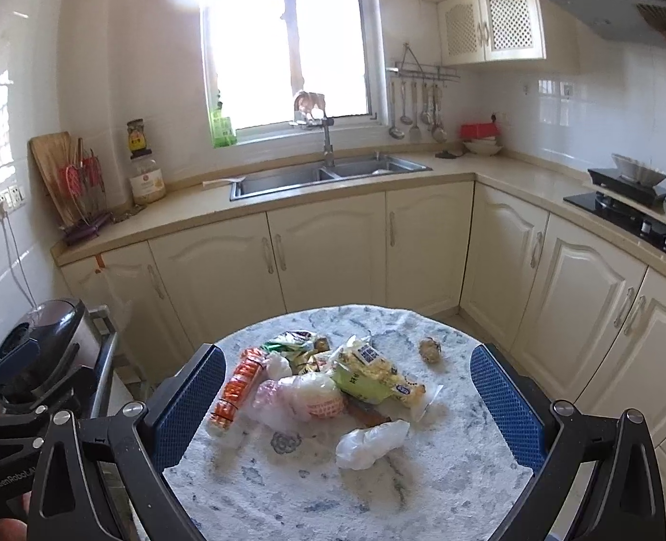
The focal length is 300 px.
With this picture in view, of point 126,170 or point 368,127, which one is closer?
point 126,170

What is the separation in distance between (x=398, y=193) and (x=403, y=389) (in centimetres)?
79.6

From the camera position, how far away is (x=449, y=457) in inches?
10.72

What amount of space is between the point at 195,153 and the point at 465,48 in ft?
4.751

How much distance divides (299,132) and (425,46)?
2.851ft

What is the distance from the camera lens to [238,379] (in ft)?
1.180

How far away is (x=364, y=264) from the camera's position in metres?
1.103

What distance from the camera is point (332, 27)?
3.875 ft

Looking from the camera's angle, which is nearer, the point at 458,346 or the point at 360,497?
the point at 360,497

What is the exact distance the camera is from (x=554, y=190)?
837mm

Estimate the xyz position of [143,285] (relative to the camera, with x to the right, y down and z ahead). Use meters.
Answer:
(-0.658, 0.056, 0.883)

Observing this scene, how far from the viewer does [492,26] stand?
867mm

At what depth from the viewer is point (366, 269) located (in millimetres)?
1118

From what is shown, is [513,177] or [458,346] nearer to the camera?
[458,346]

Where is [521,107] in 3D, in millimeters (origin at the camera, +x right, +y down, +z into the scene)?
(1015, -875, 1188)

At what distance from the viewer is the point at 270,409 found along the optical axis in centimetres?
32.0

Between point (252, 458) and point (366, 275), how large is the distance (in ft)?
2.904

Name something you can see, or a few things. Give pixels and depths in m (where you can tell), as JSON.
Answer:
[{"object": "round table", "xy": [352, 511], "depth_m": 0.234}, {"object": "yellow-green snack bag", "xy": [376, 375]}, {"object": "orange wrapper", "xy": [237, 386], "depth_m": 0.350}, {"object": "pink-white plastic bag", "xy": [304, 397], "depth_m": 0.322}, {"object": "steel sink", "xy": [324, 174]}, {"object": "crumpled clear bag", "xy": [371, 437]}]
